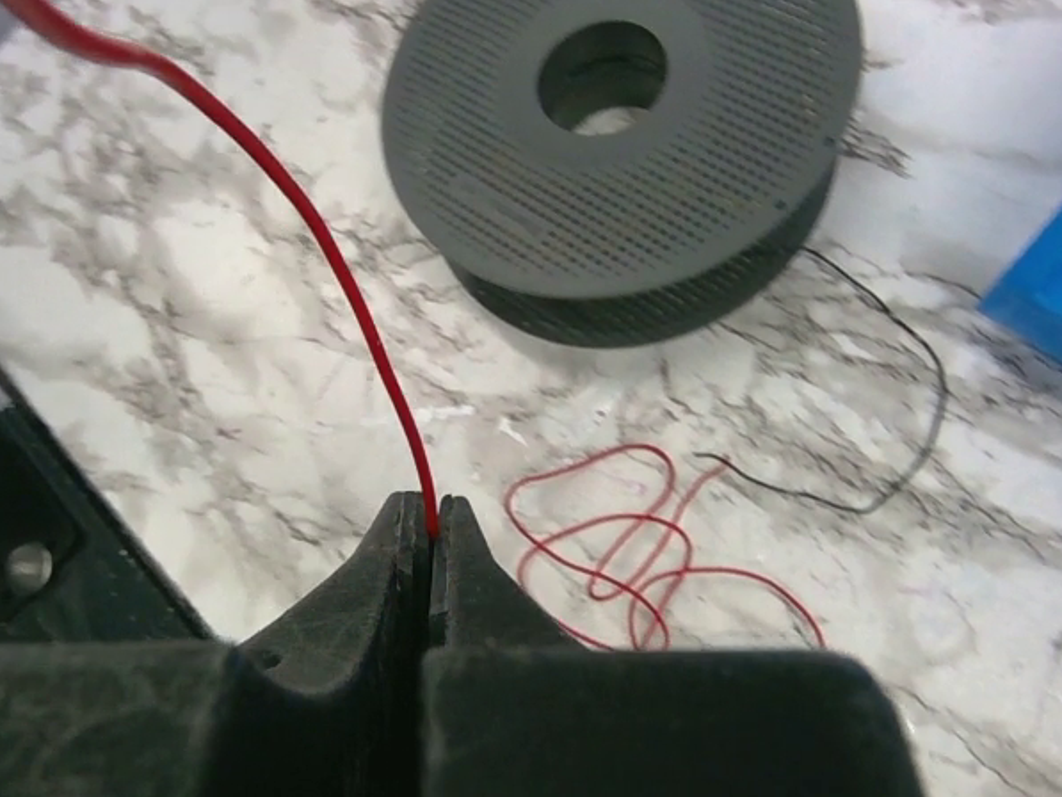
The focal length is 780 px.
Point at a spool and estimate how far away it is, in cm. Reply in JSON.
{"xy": [703, 143], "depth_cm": 30.0}
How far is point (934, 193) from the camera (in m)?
0.333
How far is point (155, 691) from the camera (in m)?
0.033
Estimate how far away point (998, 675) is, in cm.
28.6
